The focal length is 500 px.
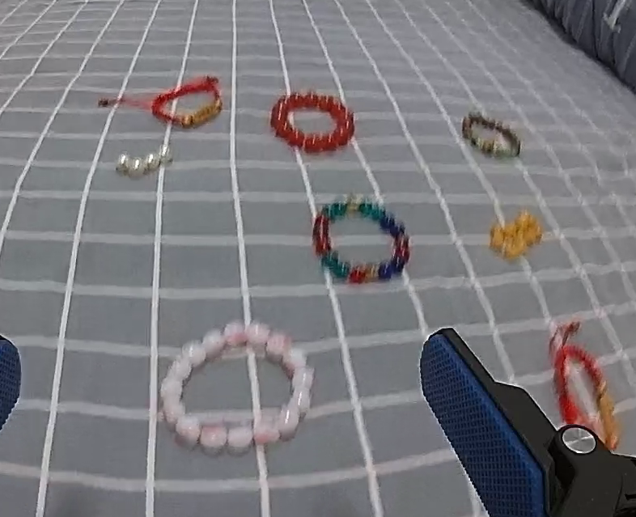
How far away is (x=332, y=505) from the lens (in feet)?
0.666

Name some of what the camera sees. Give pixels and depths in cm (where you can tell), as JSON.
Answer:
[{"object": "pink bead bracelet", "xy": [237, 399]}, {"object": "grey checked bed", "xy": [141, 482], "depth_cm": 19.2}]

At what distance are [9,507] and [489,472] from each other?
0.194 m

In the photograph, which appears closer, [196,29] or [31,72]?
[31,72]

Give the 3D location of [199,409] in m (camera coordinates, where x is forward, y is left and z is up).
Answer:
(0.223, 0.053, -0.072)

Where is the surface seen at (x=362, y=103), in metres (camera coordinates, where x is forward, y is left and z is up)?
(0.435, -0.044, 0.138)

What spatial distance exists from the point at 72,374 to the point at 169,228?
11.0 cm

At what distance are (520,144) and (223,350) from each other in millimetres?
337

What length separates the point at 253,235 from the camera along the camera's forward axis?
0.985 ft

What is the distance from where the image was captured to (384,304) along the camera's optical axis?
286 mm

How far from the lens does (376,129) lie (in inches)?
16.05

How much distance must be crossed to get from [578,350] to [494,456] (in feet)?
0.798

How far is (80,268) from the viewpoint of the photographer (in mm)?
260

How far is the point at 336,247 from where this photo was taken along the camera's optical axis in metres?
0.308

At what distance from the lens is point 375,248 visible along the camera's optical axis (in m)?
0.313

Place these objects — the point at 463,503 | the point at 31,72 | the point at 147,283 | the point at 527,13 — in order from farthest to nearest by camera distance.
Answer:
the point at 527,13 → the point at 31,72 → the point at 147,283 → the point at 463,503

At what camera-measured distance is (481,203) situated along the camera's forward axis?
36.3cm
